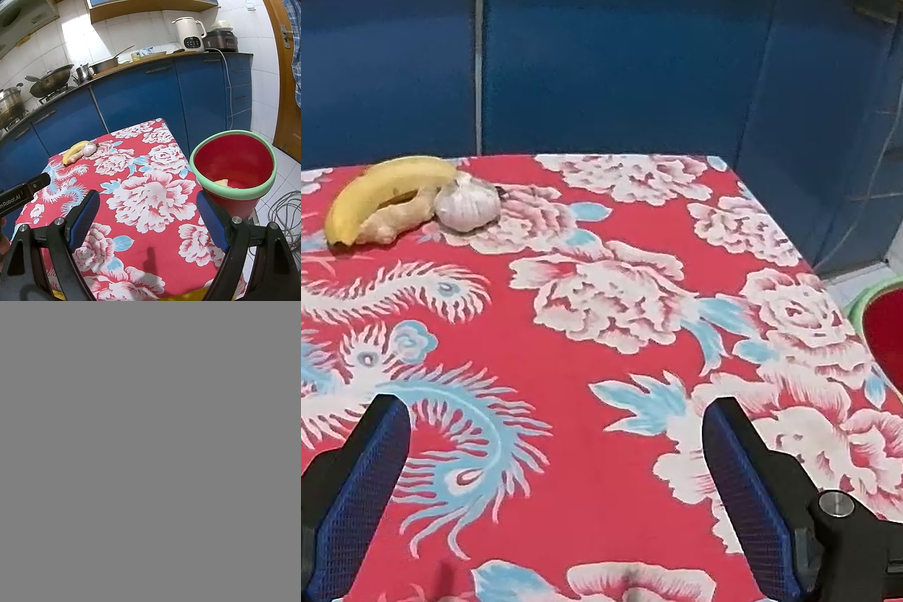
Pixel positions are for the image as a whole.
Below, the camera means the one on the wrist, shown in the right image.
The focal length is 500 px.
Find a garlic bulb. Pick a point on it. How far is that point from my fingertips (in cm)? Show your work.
Where the fingertips would meet: at (559, 401), depth ~ 13.1 cm
Garlic bulb: at (468, 206), depth ~ 39.3 cm
Forward = object depth - fingertip depth = 39.3 - 13.1 = 26.2 cm
Right of the fingertips ~ -7.4 cm
Down from the fingertips ~ -8.7 cm
Straight-line distance = sqrt(forward**2 + right**2 + down**2) = sqrt(26.2**2 + (-7.4)**2 + (-8.7)**2) = 28.6 cm
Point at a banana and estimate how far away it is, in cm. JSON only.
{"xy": [387, 192], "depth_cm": 42.0}
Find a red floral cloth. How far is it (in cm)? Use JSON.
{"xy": [572, 350], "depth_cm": 31.8}
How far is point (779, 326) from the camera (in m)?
0.346
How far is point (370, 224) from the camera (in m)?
0.375
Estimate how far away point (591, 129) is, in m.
0.713
